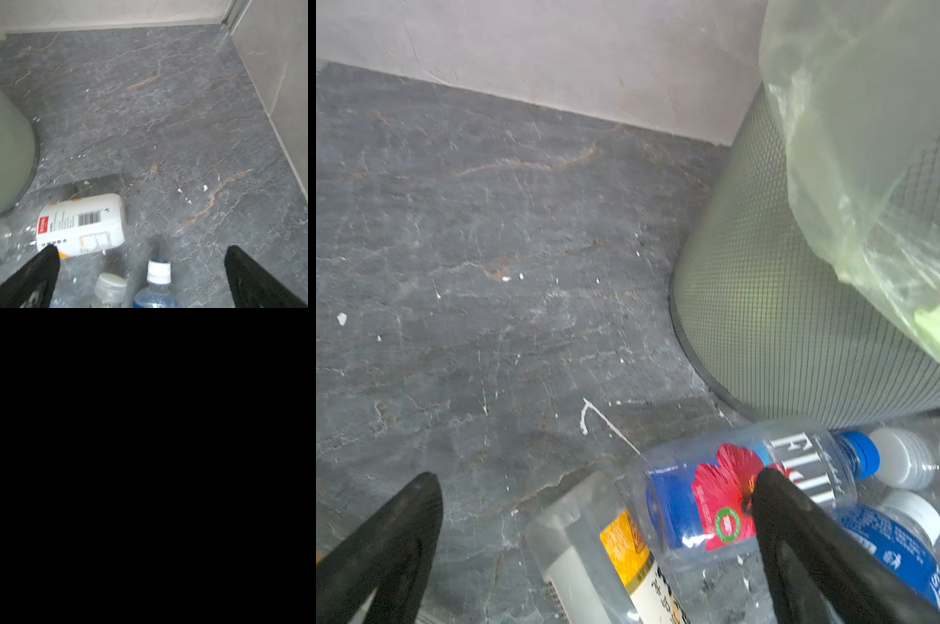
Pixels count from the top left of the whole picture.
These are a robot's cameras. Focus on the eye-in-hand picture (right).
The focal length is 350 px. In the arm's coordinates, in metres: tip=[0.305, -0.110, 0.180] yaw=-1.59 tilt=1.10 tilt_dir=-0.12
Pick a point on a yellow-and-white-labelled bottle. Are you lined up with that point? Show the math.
Yellow-and-white-labelled bottle: pixel (620, 562)
Where the gripper would land if it went straight down: (557, 532)
Error right in the picture: about 0.033 m
Error up in the picture: about -0.012 m
Picture right, in the arm's axes = (cos(yaw), sin(yaw)) = (cos(-1.59), sin(-1.59)) = (-0.019, -1.000)
Picture up, in the arm's axes = (-sin(yaw), cos(yaw)) = (1.000, -0.019)
Move = error right * picture right + error up * picture up = 0.033 * (-0.019, -1.000) + (-0.012) * (1.000, -0.019) = (-0.013, -0.033) m
Goal = tip + move = (0.305, -0.110) + (-0.013, -0.033) = (0.292, -0.143) m
Length of the move = sqrt((-0.013)^2 + (-0.033)^2) = 0.035 m
Lined up (within 0.02 m)? 0.035 >= 0.02, so no
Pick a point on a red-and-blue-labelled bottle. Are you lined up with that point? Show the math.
Red-and-blue-labelled bottle: pixel (721, 503)
Where the gripper would land if it went straight down: (557, 532)
Error right in the picture: about 0.090 m
Error up in the picture: about 0.013 m
Picture right, in the arm's axes = (cos(yaw), sin(yaw)) = (cos(-1.59), sin(-1.59)) = (-0.019, -1.000)
Picture up, in the arm's axes = (-sin(yaw), cos(yaw)) = (1.000, -0.019)
Move = error right * picture right + error up * picture up = 0.090 * (-0.019, -1.000) + 0.013 * (1.000, -0.019) = (0.011, -0.090) m
Goal = tip + move = (0.305, -0.110) + (0.011, -0.090) = (0.316, -0.200) m
Length of the move = sqrt(0.011^2 + (-0.090)^2) = 0.091 m
Lined up (within 0.02 m)? 0.091 >= 0.02, so no
